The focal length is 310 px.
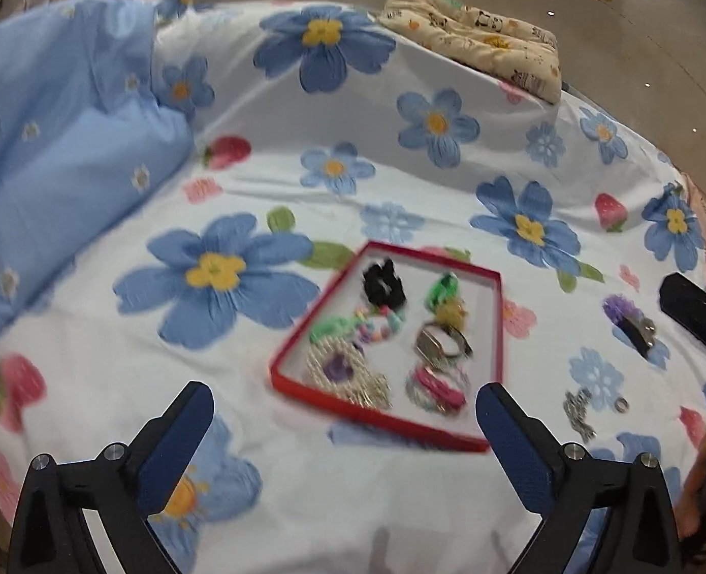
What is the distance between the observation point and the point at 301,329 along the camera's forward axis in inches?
12.85

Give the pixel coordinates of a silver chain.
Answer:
(578, 413)

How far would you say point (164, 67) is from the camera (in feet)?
1.651

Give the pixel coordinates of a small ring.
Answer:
(621, 406)

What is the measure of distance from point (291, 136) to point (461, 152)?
35.2 centimetres

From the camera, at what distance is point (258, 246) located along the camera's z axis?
17.68 inches

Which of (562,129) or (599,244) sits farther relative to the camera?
(599,244)

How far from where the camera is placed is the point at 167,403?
0.232 metres

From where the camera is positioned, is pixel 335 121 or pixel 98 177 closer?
pixel 98 177

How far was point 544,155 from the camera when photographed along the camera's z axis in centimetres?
57.9

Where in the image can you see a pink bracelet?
[436, 388]

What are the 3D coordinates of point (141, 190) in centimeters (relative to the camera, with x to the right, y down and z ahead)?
(-39.2, -18.4, 46.8)

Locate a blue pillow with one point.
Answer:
(50, 164)

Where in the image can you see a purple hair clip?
(631,319)

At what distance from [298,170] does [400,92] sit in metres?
0.259

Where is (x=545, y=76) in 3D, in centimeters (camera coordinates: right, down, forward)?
(43.3, -47.3, 48.3)

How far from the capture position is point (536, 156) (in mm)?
582

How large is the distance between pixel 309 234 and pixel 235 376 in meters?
0.280

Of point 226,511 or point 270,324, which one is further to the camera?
point 270,324

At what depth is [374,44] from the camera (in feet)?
1.568

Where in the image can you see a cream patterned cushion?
(481,32)

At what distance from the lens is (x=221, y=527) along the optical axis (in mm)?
135

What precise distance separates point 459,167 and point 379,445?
55.6cm
